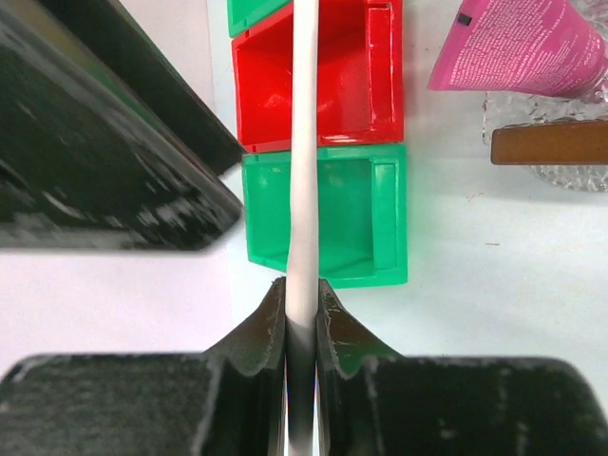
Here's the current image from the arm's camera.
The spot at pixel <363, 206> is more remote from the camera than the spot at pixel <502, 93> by 5 in.
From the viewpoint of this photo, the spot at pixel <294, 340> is 3 in away.
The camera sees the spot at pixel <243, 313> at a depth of 26 in.
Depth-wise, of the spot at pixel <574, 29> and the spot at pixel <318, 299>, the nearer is the spot at pixel <318, 299>.
